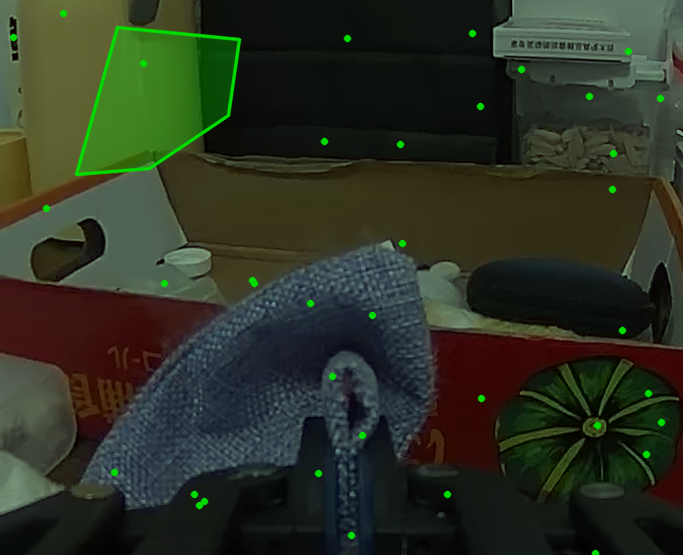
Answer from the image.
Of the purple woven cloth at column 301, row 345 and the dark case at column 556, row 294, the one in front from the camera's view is the purple woven cloth.
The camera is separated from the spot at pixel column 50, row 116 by fifty-one centimetres.
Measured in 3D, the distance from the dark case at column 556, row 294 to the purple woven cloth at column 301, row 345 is fourteen centimetres.
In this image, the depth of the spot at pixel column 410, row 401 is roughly fifteen centimetres.
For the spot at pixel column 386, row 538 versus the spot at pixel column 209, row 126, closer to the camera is the spot at pixel column 386, row 538.
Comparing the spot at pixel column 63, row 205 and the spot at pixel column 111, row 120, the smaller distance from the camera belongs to the spot at pixel column 63, row 205.
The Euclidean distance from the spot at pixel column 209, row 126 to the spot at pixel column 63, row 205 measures twenty-six centimetres.
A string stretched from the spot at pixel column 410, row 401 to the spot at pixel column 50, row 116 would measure forty-five centimetres.
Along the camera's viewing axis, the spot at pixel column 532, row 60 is forty-nine centimetres out.
